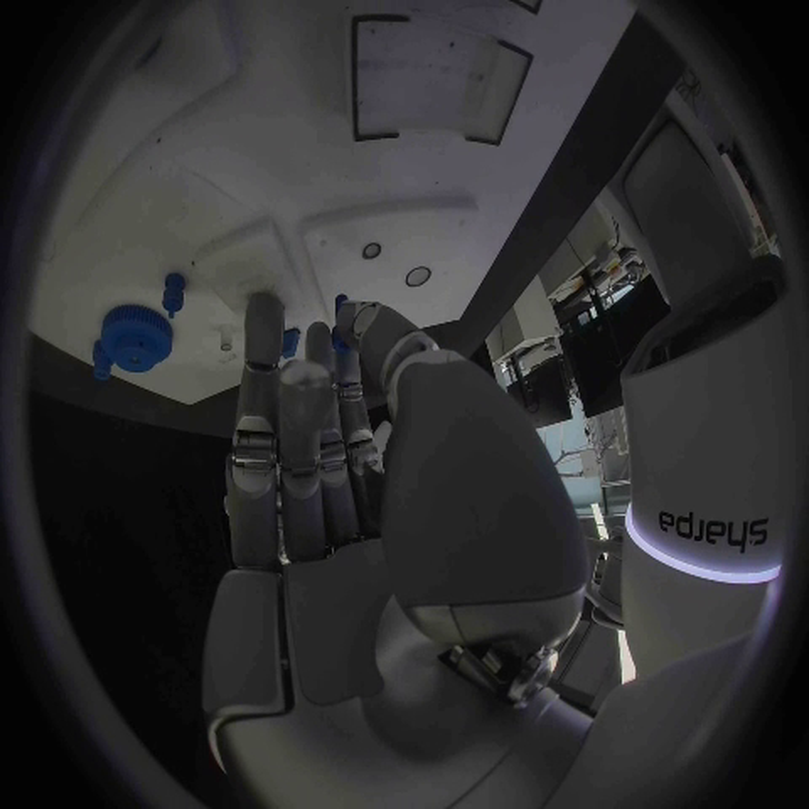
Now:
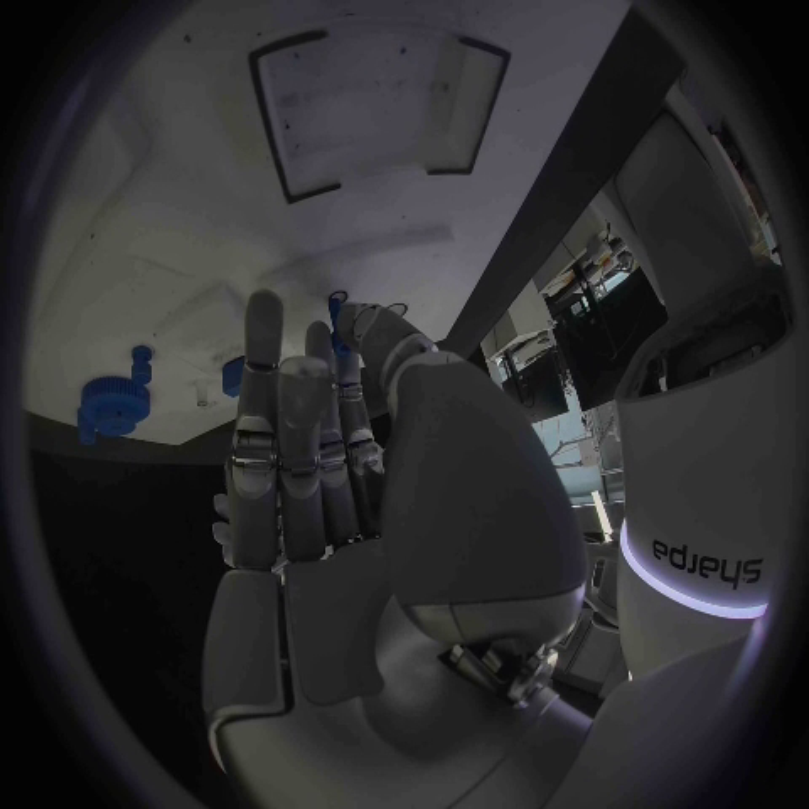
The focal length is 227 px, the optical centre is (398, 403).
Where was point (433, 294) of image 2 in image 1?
[455, 264]
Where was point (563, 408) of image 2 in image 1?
[567, 416]
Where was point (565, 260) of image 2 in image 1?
[574, 265]
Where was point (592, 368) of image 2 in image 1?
[597, 374]
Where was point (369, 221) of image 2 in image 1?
[409, 181]
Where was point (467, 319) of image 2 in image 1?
[482, 300]
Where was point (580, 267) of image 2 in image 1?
[589, 274]
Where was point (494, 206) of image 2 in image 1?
[513, 185]
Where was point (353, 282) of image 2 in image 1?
[388, 236]
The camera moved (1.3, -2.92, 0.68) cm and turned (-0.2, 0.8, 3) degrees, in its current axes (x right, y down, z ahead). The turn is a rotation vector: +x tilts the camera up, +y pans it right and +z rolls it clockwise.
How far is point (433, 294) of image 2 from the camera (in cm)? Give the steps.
Same point in image 1: (455, 264)
Lens distortion: too large to triangulate
Depth by eye ≈ 17.0 cm
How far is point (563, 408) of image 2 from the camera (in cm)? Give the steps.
Same point in image 1: (567, 416)
Lens distortion: too large to triangulate
Depth by eye ≈ 124.3 cm
